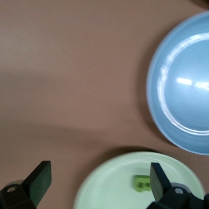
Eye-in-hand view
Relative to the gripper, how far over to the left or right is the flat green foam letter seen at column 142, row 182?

For the flat green foam letter seen at column 142, row 182: 0.06 m to the right.

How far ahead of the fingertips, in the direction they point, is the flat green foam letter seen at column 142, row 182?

0.08 m from the fingertips.

